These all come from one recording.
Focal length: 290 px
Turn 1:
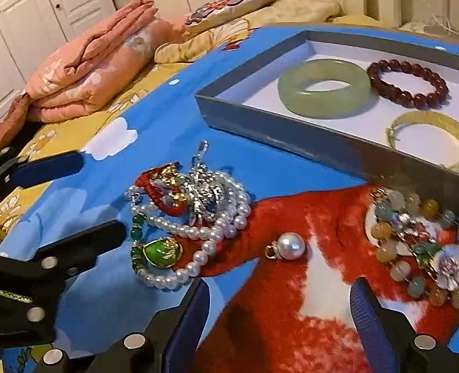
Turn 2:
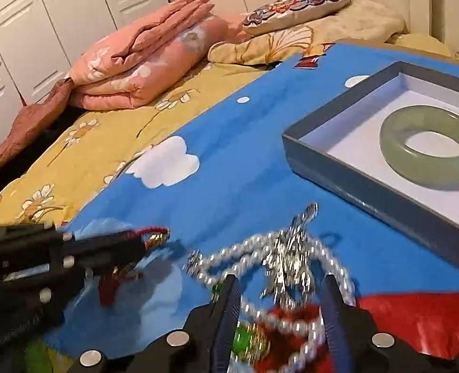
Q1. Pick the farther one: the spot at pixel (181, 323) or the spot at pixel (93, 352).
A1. The spot at pixel (181, 323).

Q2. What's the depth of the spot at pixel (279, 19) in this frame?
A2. 78.5 cm.

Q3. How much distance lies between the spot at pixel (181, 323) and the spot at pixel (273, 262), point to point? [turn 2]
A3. 6.3 cm.

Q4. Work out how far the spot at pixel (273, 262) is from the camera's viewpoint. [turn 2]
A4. 15.7 cm.

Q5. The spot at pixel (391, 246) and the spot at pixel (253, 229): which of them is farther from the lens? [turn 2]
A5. The spot at pixel (253, 229).

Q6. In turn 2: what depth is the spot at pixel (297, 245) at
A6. 15.8 cm.

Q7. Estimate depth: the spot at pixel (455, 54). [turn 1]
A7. 19.1 cm.

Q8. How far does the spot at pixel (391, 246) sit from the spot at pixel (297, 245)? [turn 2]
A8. 5.4 cm.

